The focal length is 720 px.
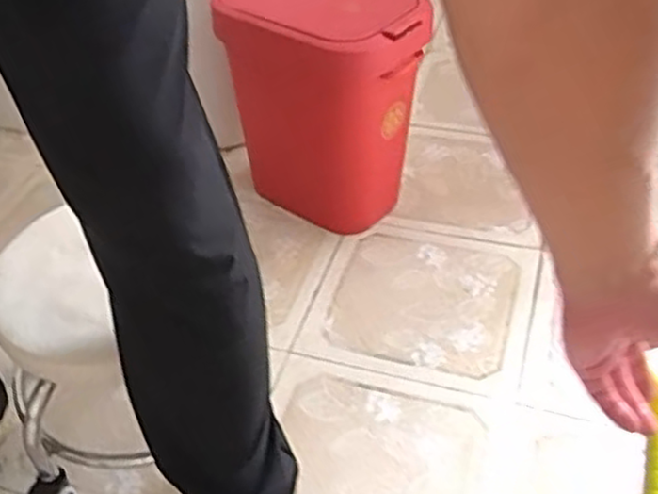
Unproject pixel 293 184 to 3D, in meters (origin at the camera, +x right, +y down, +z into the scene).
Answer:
(-0.055, -0.094, 1.102)

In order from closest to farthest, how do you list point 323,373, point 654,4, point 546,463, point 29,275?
point 654,4, point 29,275, point 546,463, point 323,373

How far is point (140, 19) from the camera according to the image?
423 millimetres

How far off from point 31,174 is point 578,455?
110.2 cm

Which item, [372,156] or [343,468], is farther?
[372,156]

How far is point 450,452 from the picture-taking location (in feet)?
2.782

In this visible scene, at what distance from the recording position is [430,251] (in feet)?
3.690

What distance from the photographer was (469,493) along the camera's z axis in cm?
80.9

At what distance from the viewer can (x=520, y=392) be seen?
3.031ft

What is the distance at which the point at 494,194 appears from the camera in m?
1.230

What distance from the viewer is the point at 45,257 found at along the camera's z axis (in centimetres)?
77.4

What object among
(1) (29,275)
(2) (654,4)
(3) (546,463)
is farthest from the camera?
(3) (546,463)

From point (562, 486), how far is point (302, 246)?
1.686ft

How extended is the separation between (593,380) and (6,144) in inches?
48.34

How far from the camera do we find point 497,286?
3.488ft

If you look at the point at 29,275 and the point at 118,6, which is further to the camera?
the point at 29,275

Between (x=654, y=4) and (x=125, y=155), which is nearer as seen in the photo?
(x=654, y=4)

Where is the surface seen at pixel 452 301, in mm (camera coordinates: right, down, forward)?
(176, 79, 1046)

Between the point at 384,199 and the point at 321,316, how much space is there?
212 millimetres

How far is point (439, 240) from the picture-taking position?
1.154 m

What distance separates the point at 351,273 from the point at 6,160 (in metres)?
0.760

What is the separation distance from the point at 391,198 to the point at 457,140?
0.257m

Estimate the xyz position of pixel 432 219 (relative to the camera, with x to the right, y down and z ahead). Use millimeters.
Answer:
(167, -43, 1194)
